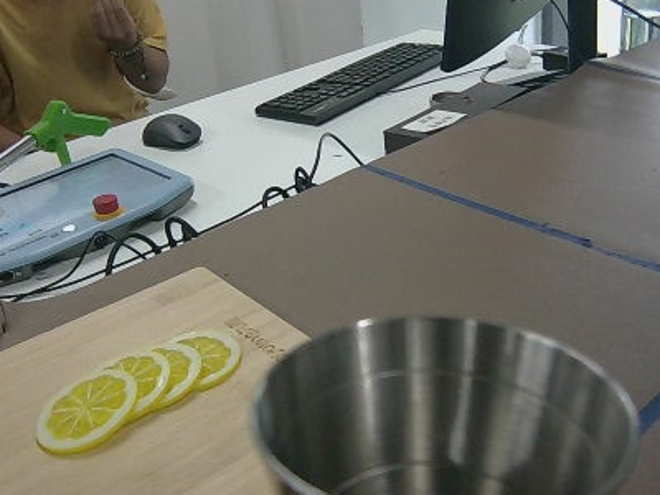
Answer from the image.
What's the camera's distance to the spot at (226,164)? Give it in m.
1.114
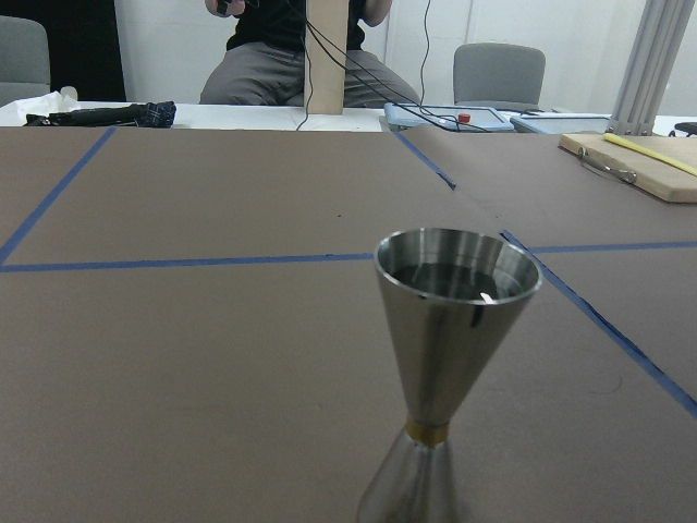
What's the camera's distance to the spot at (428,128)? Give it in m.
0.778
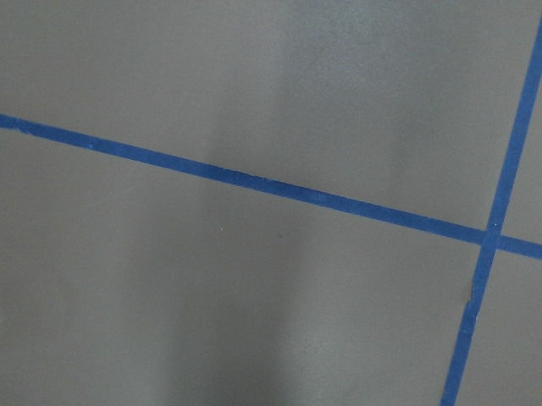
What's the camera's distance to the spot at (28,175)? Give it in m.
0.288
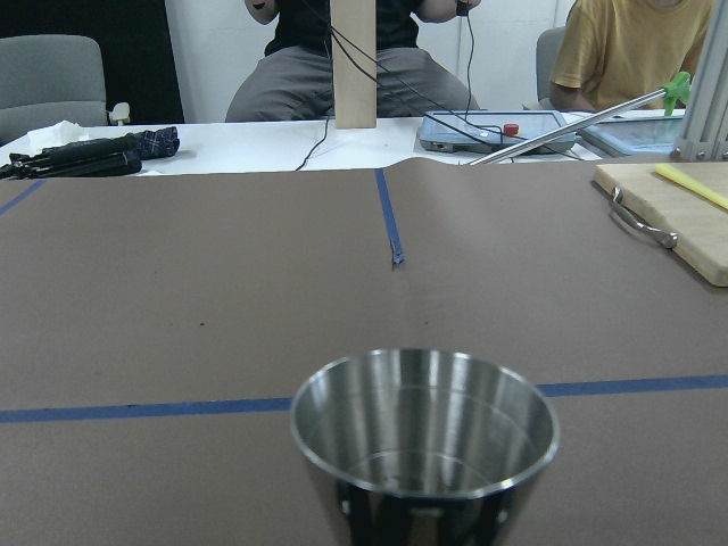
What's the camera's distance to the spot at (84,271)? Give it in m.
0.439
